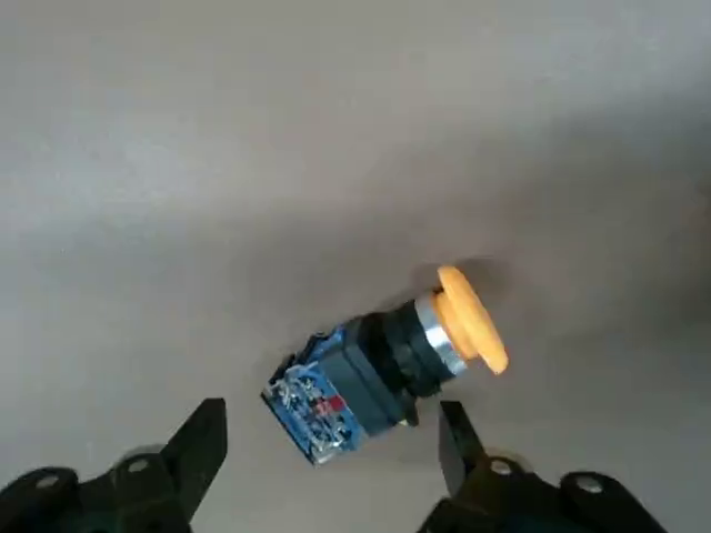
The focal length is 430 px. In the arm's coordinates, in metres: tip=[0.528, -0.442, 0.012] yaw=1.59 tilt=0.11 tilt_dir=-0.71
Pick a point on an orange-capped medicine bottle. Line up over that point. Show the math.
Orange-capped medicine bottle: at (372, 372)
Where the gripper would land: (334, 412)
Gap right in the picture ≈ 0.014 m
Gap up in the picture ≈ 0.021 m
Picture right, in the arm's axes = (cos(yaw), sin(yaw)) = (cos(1.59), sin(1.59)) = (-0.019, 1.000)
Picture up, in the arm's axes = (-sin(yaw), cos(yaw)) = (-1.000, -0.019)
Move = gap right × picture right + gap up × picture up = 0.014 × (-0.019, 1.000) + 0.021 × (-1.000, -0.019) = (-0.021, 0.014) m
New position = tip + move = (0.528, -0.442) + (-0.021, 0.014) = (0.507, -0.428) m
Length of the move = √((-0.021)² + 0.014²) = 0.025 m
Lined up before the move (within 0.02 m)? 0.025 ≥ 0.02, so no
